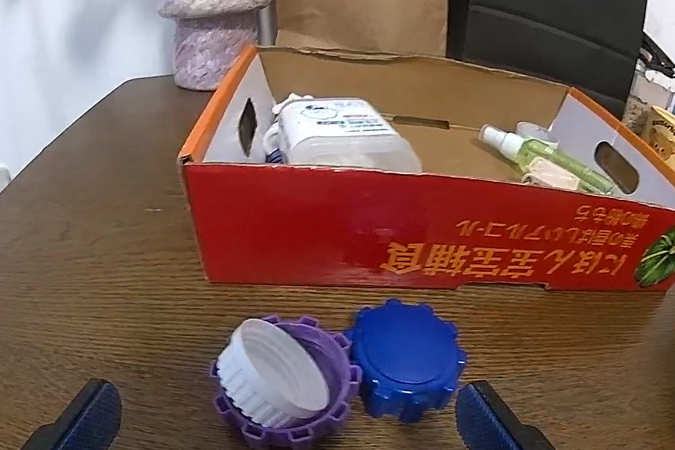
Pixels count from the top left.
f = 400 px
> From the camera's view, does putting your hand on the right side of the white lid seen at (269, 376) and pushing move the white lid toward the blue cap seen at (405, 350)?
[A] no
[B] yes
[A] no
> If the blue cap seen at (405, 350) and the white lid swapped places, which way would the white lid have to move across the image, left or right?
[A] left
[B] right
[B] right
